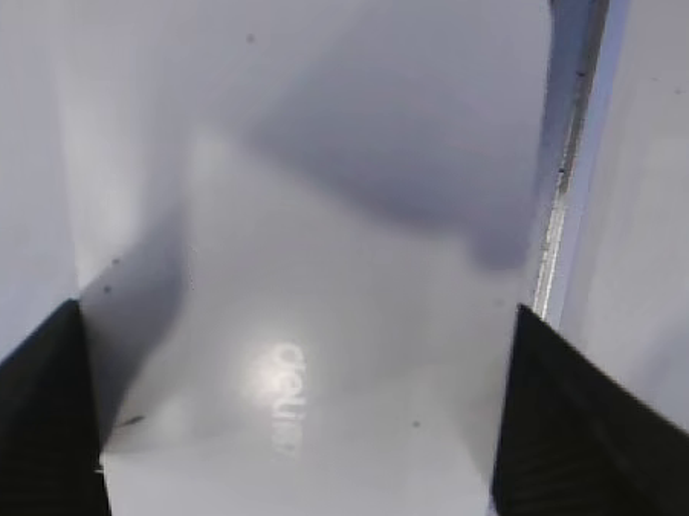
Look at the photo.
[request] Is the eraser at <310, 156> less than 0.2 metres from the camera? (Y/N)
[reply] Y
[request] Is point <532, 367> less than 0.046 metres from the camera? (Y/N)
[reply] N
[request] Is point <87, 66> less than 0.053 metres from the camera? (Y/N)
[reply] N
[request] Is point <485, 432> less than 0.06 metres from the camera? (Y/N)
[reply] N
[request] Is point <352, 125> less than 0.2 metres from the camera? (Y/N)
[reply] Y
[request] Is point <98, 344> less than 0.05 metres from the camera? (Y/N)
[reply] N
